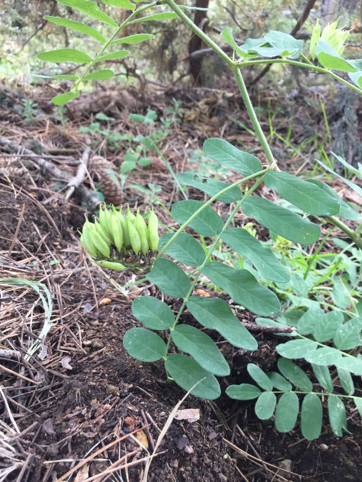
What distance is the green seed pod near (142, 232) from the camera at in inches? Roughly 6 inches
What distance is the green stem near (254, 117) from the camera at in inches? Roughly 7 inches
What distance is the green leaflet near (281, 221) from the camera at in inches? Roughly 7 inches
